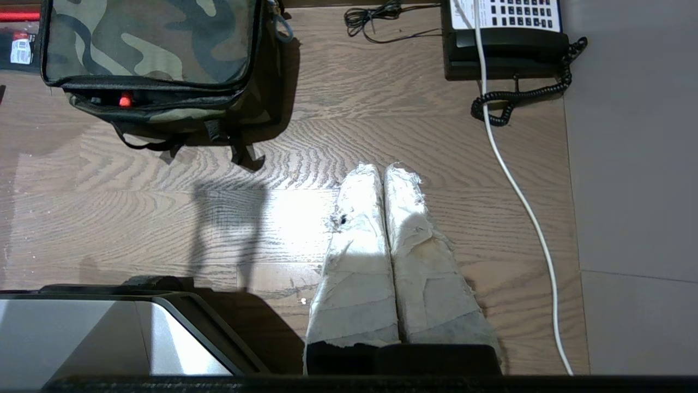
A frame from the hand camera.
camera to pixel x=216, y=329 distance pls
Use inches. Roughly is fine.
16
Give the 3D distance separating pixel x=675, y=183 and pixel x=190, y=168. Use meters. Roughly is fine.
0.73
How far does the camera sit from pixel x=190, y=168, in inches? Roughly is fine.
26
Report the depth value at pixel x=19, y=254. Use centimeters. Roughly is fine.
65
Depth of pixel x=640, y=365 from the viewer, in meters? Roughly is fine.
0.48
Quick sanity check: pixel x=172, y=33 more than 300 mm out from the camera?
Yes
